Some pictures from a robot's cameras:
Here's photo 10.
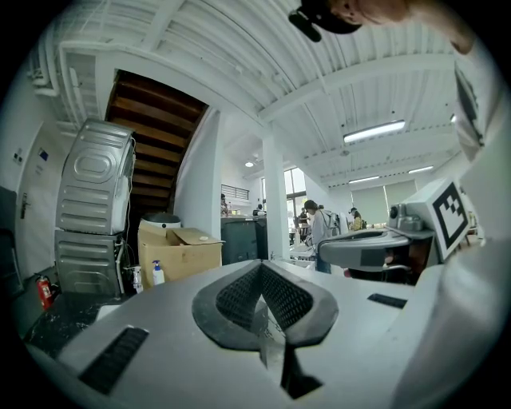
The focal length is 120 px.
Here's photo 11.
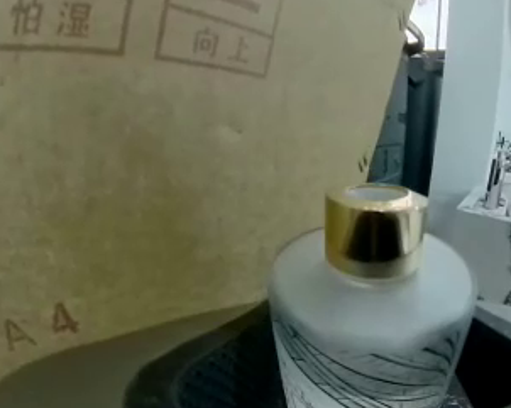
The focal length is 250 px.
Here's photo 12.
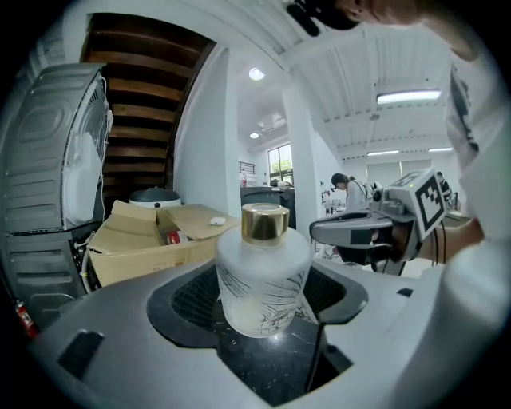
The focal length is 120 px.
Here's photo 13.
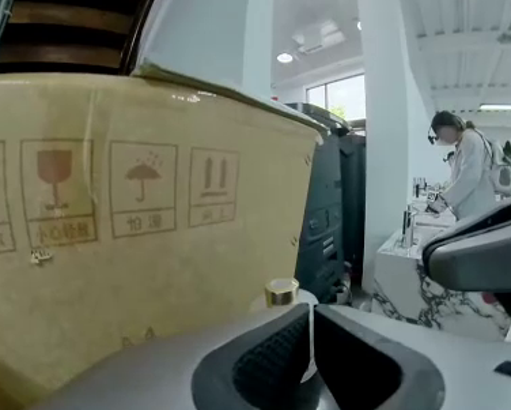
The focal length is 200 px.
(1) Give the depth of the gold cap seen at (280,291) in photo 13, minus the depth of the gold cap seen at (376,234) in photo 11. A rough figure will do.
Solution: 0.1 m
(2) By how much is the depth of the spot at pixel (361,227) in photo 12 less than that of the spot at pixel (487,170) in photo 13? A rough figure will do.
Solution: 0.7 m
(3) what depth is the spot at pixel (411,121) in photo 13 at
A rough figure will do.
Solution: 0.9 m
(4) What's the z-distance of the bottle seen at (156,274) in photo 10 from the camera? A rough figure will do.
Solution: 0.5 m
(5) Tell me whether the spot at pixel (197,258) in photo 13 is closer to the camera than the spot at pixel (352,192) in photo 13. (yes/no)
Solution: Yes
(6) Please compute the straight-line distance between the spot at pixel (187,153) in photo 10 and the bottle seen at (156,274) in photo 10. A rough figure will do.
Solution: 2.2 m
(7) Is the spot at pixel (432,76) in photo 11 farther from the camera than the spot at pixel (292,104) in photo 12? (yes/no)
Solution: No
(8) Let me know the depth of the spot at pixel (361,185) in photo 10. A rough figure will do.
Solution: 4.7 m
